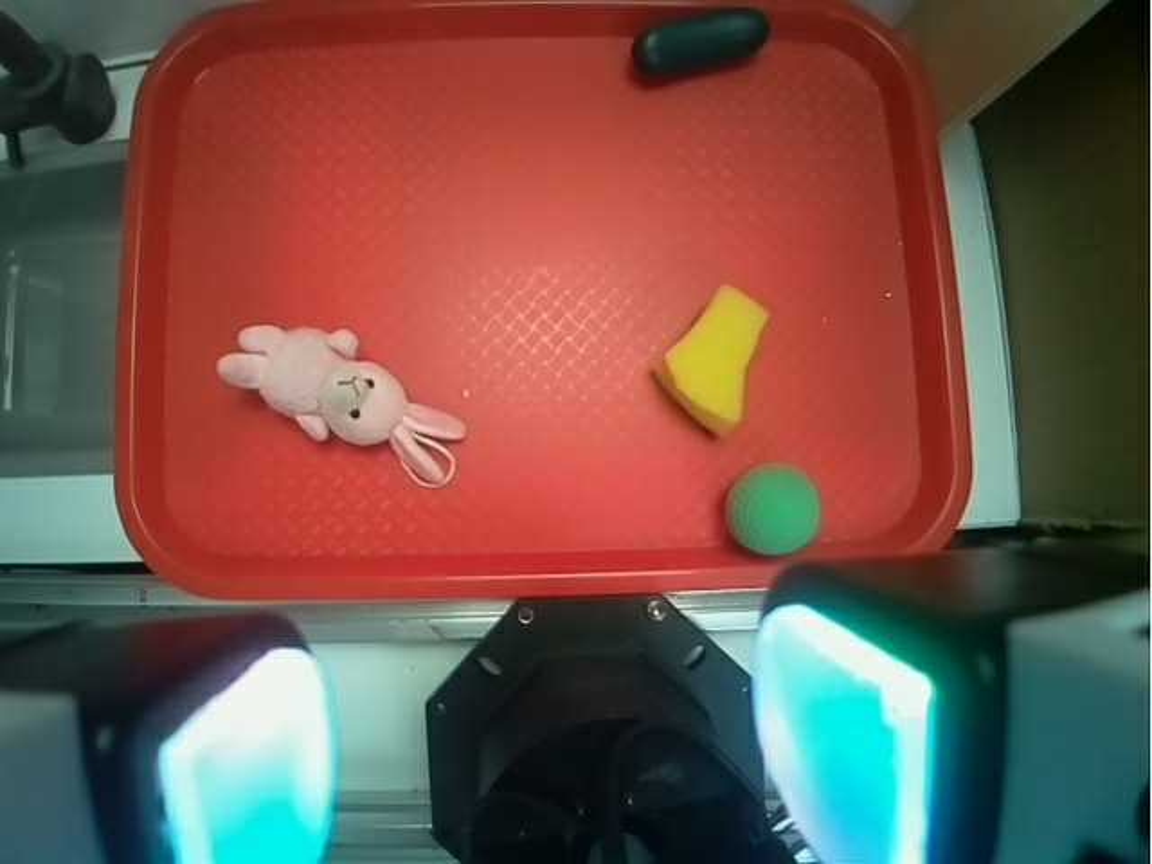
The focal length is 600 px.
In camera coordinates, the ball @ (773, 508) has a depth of 26.2 centimetres.
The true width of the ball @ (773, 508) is 4.0 centimetres.
